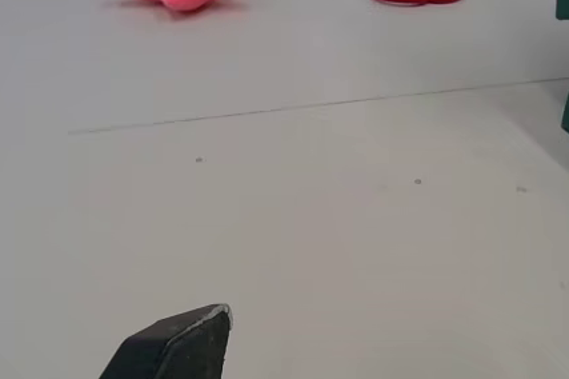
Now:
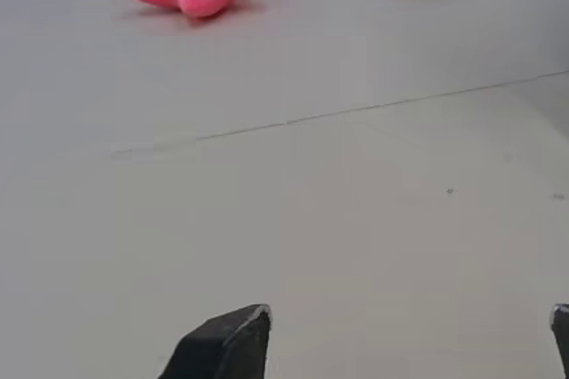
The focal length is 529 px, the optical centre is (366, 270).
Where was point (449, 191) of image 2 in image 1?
[419, 179]
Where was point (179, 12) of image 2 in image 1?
[160, 5]
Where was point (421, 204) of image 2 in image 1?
[391, 190]
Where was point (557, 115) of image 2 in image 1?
[524, 118]
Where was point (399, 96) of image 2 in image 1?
[373, 93]
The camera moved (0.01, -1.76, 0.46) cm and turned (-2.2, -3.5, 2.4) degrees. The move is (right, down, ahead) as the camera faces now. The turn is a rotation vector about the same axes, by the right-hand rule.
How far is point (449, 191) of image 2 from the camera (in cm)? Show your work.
Same point in image 1: (419, 179)
Lens distortion: small
With the camera's turn undone = (419, 179) rotated by (2.2, 3.5, -2.4) degrees = (448, 154)
Parallax in y = 154 - 191 = -37 px
Pixels from centre = 154 - 270 = -116 px
Depth = (focal length · move down - pixels from centre · move ahead) / parallax = (529 · (-1.76) - (-116) · 0.46) / (-37) = (-931.04 - (-53.36)) / (-37) = -877.68 / (-37) = 23.7 cm
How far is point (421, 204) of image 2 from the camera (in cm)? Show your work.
Same point in image 1: (391, 190)
Lens distortion: small
With the camera's turn undone = (391, 190) rotated by (2.2, 3.5, -2.4) degrees = (420, 167)
Parallax in y = 167 - 204 = -37 px
Pixels from centre = 167 - 270 = -103 px
Depth = (focal length · move down - pixels from centre · move ahead) / parallax = (529 · (-1.76) - (-103) · 0.46) / (-37) = (-931.04 - (-47.38)) / (-37) = -883.66 / (-37) = 23.9 cm
